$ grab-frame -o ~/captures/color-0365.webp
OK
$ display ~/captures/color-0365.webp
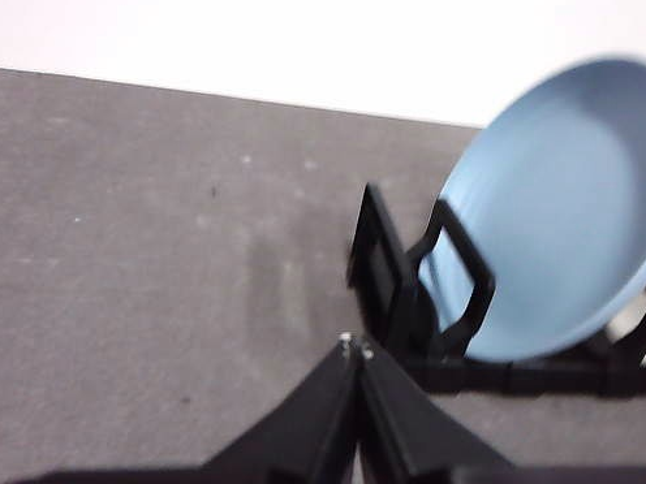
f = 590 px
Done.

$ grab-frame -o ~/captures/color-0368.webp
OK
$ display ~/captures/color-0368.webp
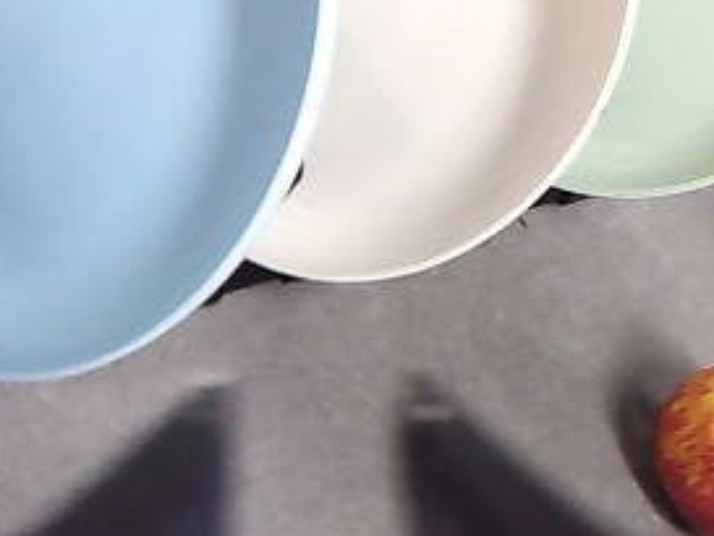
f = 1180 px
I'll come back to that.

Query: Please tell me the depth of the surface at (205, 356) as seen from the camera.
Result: About 41.7 cm
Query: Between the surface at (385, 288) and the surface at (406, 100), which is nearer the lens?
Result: The surface at (406, 100)
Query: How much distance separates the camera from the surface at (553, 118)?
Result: About 36.4 cm
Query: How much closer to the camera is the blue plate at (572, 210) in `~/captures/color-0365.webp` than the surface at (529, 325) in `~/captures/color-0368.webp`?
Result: 14.3 cm
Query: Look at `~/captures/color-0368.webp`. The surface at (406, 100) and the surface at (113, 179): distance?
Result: About 11.6 cm
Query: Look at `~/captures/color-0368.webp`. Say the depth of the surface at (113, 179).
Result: About 33.4 cm
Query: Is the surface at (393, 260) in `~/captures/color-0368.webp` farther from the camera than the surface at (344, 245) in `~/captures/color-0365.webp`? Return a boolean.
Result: False
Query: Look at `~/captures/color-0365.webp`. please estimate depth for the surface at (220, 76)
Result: About 75.1 cm
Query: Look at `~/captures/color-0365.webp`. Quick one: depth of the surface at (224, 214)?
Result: About 49.5 cm
